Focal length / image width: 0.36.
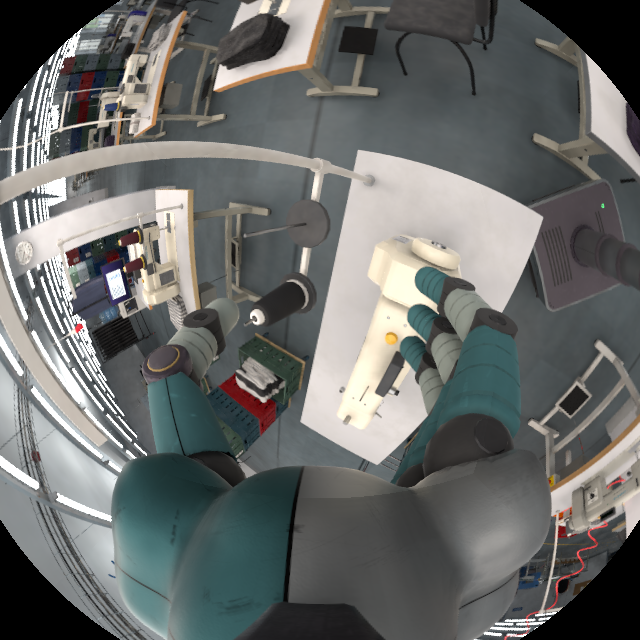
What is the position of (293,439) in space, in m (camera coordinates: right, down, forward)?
(-0.421, 1.899, 3.254)

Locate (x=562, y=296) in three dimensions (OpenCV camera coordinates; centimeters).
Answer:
(118.1, -11.4, 64.6)

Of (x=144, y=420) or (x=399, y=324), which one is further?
(x=144, y=420)

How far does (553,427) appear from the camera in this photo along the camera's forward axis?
1042 millimetres

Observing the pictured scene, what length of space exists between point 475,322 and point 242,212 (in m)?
1.858

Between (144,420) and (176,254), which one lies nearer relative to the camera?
(176,254)

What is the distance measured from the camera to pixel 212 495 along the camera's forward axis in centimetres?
4.2

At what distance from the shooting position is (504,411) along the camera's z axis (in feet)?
0.164

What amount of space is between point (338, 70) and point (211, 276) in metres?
2.450

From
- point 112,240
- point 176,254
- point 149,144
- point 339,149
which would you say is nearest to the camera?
point 149,144

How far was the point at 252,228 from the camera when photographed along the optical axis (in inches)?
72.25

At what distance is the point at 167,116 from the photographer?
1.075 meters

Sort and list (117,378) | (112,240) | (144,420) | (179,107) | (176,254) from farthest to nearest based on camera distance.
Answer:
(117,378) → (144,420) → (112,240) → (179,107) → (176,254)

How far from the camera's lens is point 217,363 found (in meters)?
3.453

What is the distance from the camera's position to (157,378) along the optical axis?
0.340 feet

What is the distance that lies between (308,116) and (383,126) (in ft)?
1.820

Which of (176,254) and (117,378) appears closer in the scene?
(176,254)

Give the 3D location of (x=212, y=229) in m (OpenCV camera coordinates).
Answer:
(-1.156, -0.973, 2.123)

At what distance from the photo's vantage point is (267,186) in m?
1.568

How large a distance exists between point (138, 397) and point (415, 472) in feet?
34.217

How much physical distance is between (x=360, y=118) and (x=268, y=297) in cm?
139.4

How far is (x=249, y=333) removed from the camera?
2.530 m

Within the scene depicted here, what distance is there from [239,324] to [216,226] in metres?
1.151
